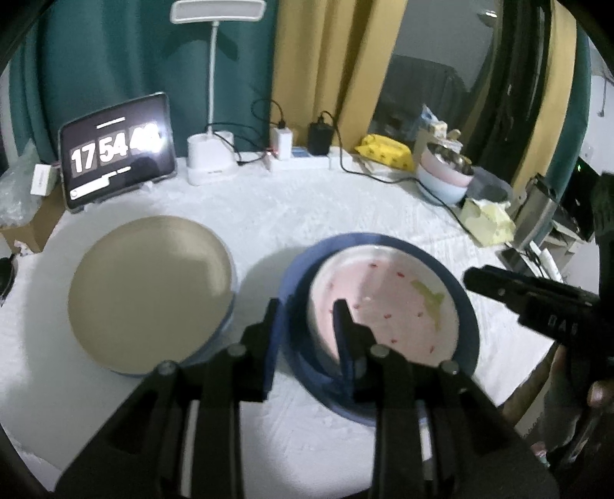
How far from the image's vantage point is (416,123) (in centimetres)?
50.9

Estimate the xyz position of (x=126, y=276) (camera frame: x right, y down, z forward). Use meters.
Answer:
(-0.208, 0.034, 0.214)

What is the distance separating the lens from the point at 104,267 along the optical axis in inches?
7.92

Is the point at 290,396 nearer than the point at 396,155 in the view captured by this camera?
Yes

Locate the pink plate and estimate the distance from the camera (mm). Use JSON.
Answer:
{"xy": [384, 307], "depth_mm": 181}

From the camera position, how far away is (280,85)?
39.8 cm

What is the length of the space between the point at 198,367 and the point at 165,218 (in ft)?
0.787

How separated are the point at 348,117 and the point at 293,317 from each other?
47.6 cm

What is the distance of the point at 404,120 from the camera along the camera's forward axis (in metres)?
0.817

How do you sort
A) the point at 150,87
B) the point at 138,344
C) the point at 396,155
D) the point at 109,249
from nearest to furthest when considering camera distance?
1. the point at 138,344
2. the point at 109,249
3. the point at 150,87
4. the point at 396,155

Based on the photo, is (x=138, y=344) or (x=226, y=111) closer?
(x=138, y=344)

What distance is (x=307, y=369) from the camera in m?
0.121

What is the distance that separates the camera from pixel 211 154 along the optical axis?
395 mm

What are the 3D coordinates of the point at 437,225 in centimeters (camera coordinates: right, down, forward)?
(24.2, -4.0, 38.5)

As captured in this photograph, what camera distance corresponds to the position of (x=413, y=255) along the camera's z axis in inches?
8.10

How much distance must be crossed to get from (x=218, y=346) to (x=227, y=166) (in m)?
0.346

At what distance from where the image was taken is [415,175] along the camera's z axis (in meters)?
0.483

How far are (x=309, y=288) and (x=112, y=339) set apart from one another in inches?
7.93
